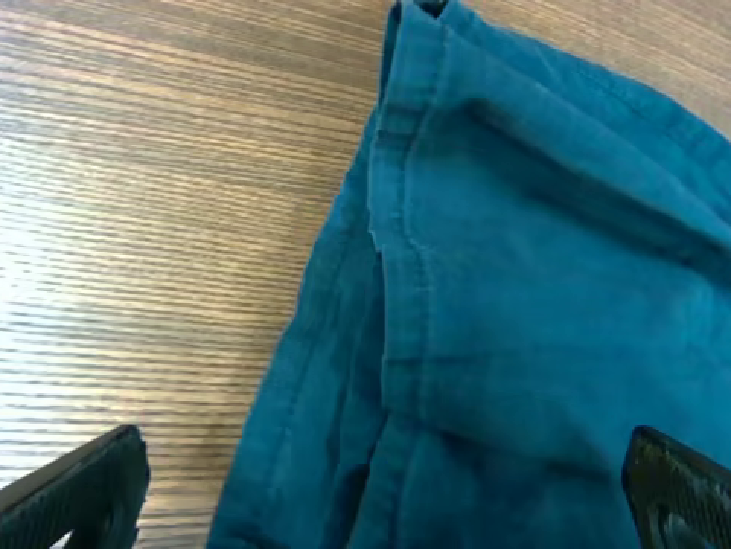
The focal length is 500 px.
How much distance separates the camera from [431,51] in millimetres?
126

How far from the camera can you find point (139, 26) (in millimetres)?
153

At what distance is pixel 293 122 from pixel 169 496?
0.389 ft

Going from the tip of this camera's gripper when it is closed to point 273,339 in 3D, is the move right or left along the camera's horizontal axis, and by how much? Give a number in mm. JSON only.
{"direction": "left", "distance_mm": 32}

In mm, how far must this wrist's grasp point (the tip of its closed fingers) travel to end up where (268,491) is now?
60

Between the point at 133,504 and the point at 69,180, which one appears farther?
the point at 69,180

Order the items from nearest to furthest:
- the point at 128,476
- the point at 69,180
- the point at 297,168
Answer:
the point at 128,476 < the point at 69,180 < the point at 297,168

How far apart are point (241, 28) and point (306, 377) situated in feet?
0.379

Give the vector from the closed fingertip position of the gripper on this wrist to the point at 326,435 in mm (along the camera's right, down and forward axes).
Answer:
(-15, 14, 54)

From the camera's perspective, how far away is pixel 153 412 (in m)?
0.139

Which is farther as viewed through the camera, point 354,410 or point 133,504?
point 354,410

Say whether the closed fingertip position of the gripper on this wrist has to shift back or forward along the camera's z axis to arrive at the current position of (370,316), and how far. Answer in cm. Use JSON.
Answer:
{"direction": "forward", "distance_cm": 6.3}

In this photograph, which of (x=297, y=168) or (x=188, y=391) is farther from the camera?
(x=297, y=168)

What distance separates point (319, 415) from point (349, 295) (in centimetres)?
3.8

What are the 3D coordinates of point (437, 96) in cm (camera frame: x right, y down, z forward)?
(1.9, -4.7, 13.1)

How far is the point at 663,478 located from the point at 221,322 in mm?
117

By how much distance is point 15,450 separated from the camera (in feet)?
0.415

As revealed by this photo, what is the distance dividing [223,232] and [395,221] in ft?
0.173

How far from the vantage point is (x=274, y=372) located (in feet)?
0.479

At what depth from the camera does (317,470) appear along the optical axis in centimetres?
14.6

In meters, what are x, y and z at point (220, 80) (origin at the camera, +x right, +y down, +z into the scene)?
(-0.046, -0.062, 0.160)

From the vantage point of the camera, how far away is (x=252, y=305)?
0.153 metres

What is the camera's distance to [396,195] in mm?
156

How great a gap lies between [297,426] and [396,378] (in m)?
0.032

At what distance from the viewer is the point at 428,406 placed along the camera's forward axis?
15.3 cm

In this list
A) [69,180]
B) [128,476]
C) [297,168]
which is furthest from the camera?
[297,168]

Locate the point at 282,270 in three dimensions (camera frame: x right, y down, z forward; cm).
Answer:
(-2.6, -0.1, 15.7)
